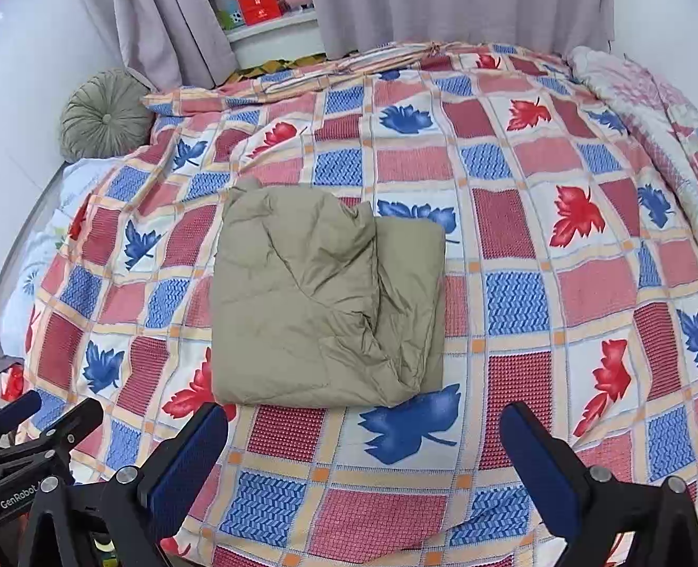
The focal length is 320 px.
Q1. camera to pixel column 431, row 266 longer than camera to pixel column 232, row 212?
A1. no

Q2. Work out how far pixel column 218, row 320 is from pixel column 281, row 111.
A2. 0.61 metres

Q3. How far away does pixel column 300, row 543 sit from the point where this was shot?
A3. 0.29 metres

